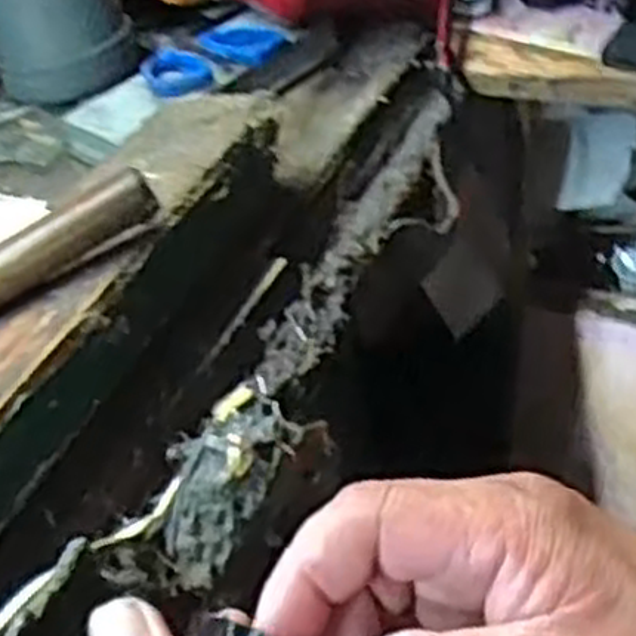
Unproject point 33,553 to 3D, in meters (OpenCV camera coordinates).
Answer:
(-0.115, 0.094, 0.458)

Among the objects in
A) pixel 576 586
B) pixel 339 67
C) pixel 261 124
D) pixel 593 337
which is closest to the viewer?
pixel 576 586

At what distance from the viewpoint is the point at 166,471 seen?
20.00 inches

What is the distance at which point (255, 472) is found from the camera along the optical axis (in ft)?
1.66

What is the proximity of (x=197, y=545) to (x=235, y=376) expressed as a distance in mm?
86

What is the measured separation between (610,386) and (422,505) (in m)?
0.61

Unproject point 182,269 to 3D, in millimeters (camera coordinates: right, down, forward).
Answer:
(-67, -24, 543)

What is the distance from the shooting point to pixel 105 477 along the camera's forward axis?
48.4 centimetres

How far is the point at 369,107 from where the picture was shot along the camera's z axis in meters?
0.67

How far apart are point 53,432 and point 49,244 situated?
0.263 feet

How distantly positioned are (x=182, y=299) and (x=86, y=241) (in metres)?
0.07

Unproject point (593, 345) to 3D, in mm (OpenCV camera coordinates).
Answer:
(216, 21, 852)

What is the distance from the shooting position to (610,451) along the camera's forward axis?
871 millimetres

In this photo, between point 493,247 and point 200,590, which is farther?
point 493,247

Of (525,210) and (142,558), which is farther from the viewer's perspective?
(525,210)

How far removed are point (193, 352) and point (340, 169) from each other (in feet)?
0.54

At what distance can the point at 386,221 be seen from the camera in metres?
0.65

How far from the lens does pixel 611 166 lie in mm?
834

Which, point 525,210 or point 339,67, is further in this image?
point 525,210

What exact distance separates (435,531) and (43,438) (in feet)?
0.75

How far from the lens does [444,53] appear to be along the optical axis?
70.6 centimetres

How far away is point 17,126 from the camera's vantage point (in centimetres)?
71.6

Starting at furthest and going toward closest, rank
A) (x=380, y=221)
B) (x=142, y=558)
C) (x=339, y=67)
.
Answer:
(x=339, y=67) → (x=380, y=221) → (x=142, y=558)
